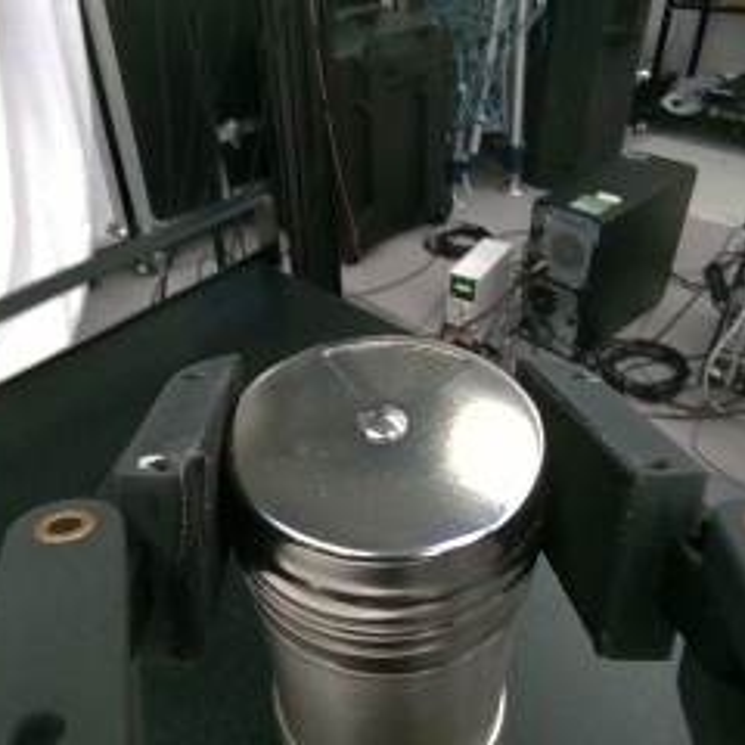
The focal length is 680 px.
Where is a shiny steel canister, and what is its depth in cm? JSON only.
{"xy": [386, 529], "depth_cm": 6.8}
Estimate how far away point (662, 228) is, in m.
1.525
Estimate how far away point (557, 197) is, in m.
1.439
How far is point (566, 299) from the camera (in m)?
1.480
